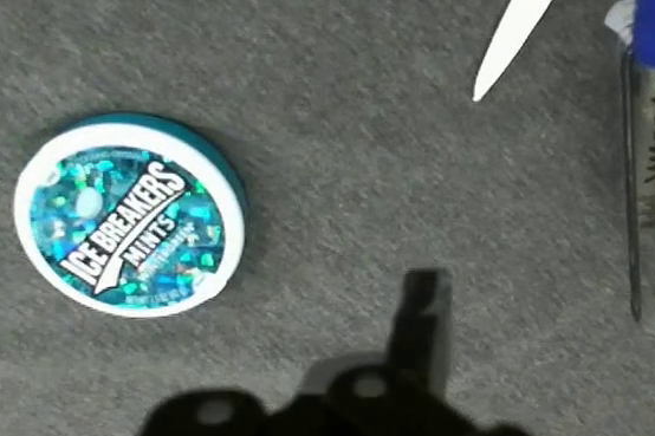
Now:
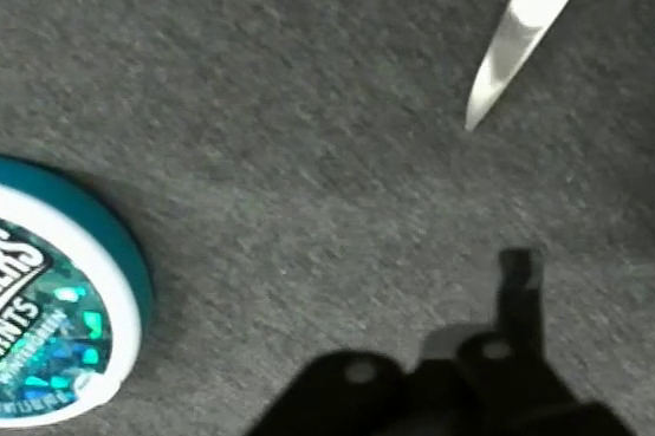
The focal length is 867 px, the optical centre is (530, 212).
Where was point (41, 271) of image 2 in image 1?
[181, 194]
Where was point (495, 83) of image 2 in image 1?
[494, 67]
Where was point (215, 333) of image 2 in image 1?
[288, 253]
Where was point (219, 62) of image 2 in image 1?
[309, 51]
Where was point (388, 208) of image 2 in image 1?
[418, 157]
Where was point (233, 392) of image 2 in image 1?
[296, 301]
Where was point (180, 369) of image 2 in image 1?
[259, 281]
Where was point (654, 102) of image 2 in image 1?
[600, 81]
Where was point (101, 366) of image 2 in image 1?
[214, 268]
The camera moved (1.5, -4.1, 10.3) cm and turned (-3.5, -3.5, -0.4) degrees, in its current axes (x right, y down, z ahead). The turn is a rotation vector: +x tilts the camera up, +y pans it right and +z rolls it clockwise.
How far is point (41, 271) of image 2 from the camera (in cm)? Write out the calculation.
Match in image 1: (181, 194)
Lens distortion: small
With the camera's turn undone = (181, 194) rotated by (3.5, 3.5, 0.4) degrees = (240, 140)
Disparity in x = 240 - 41 = 199 px
Pixels from centre = 240 - 530 = -290 px
Depth = (focal length * move right - pixels from centre * move ahead) / disparity = (867 * 1.5 - (-290) * 10.3) / 199 = (1300.5 - (-2987)) / 199 = 4287.5 / 199 = 21.5 cm
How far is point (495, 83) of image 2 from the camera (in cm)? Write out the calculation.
Match in image 1: (494, 67)
Lens distortion: small
With the camera's turn undone = (494, 67) rotated by (3.5, 3.5, 0.4) degrees = (548, 12)
Disparity in y = 12 - 83 = -71 px
Pixels from centre = 12 - 212 = -200 px
Depth = (focal length * move down - pixels from centre * move ahead) / disparity = (867 * (-4.1) - (-200) * 10.3) / (-71) = (-3554.7 - (-2060)) / (-71) = -1494.7 / (-71) = 21.1 cm
